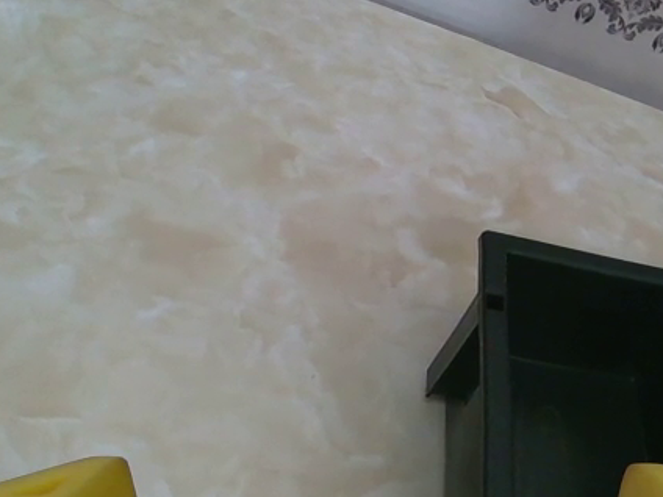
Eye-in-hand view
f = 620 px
How much is the distance from the spot at pixel column 164, row 103 to the spot at pixel column 52, row 425?
(a) 44 cm
(b) 13 cm
(c) 30 cm
(d) 20 cm
(d)
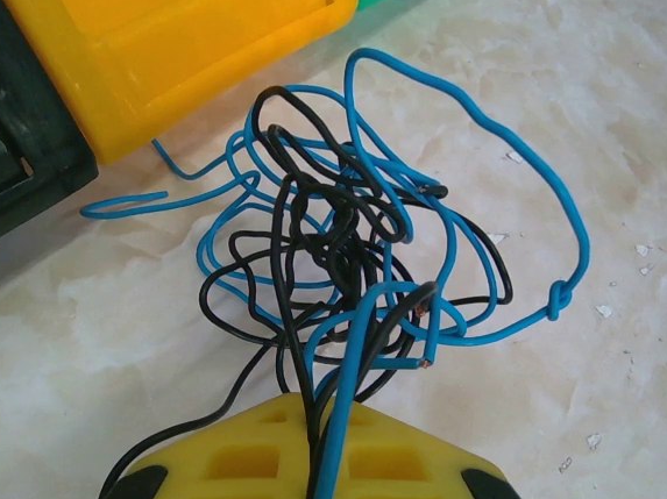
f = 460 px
How much is the distance from the spot at pixel column 189, row 486 to the spot at pixel column 240, row 190?
(a) 5 cm
(b) 12 cm
(c) 7 cm
(b)
